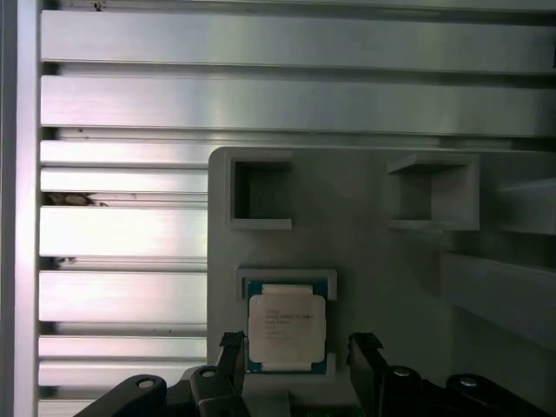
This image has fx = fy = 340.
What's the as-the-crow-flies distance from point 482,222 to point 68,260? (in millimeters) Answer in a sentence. The distance is about 257 millimeters.
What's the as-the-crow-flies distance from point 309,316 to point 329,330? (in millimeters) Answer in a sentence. The distance is about 24 millimeters.
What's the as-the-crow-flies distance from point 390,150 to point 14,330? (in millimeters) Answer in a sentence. The distance is about 254 millimeters.
